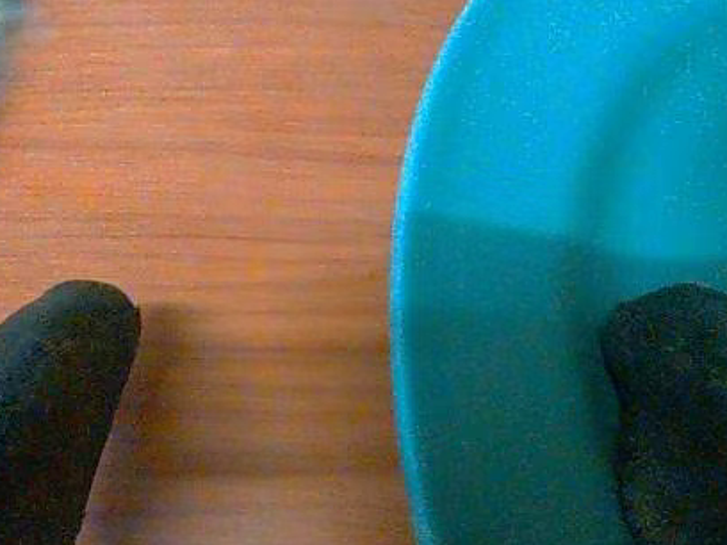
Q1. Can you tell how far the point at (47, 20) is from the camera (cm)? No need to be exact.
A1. 15

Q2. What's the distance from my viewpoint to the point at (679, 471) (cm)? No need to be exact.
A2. 8

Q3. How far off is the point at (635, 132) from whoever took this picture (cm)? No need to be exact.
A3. 12

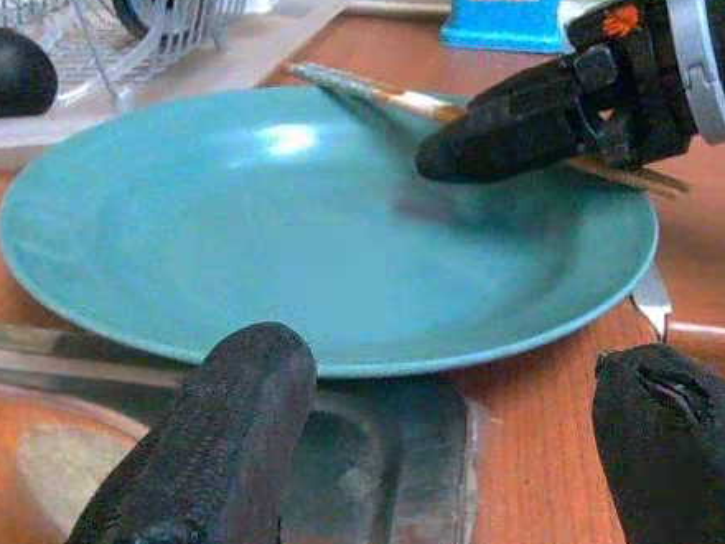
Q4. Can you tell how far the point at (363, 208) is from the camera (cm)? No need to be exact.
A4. 30

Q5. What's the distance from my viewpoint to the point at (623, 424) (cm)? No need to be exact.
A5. 9

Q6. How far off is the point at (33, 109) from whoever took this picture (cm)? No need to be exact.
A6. 35

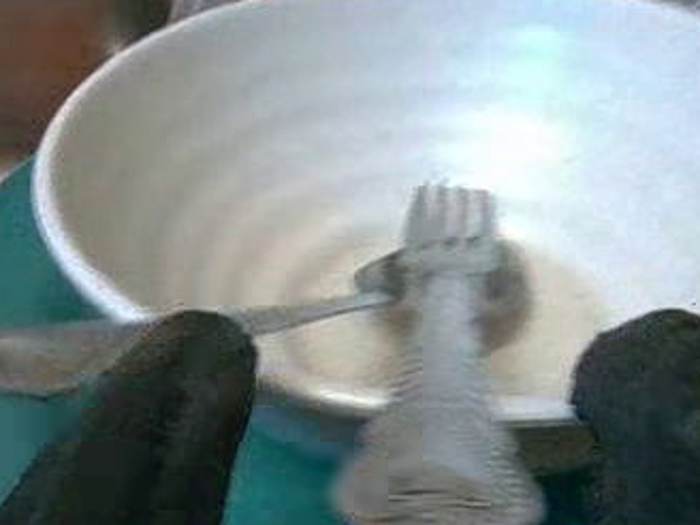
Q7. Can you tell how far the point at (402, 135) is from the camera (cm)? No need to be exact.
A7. 25

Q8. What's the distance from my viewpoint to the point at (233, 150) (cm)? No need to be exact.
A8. 23

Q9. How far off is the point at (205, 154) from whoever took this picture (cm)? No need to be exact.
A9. 22

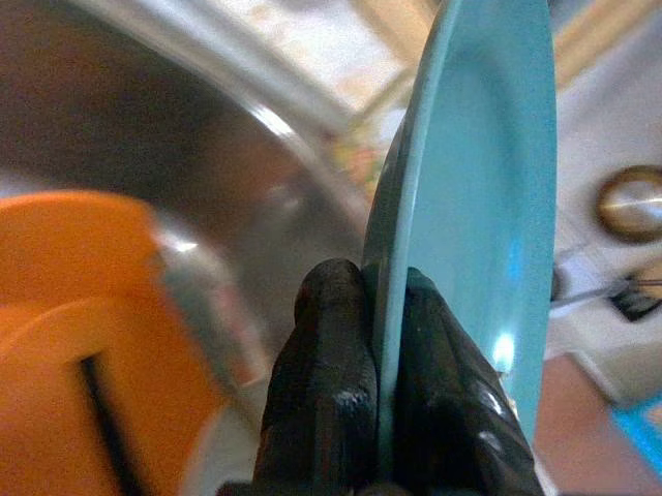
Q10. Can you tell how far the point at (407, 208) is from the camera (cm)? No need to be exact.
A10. 7

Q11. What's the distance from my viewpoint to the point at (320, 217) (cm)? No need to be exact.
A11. 35

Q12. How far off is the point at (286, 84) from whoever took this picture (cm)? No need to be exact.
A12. 40

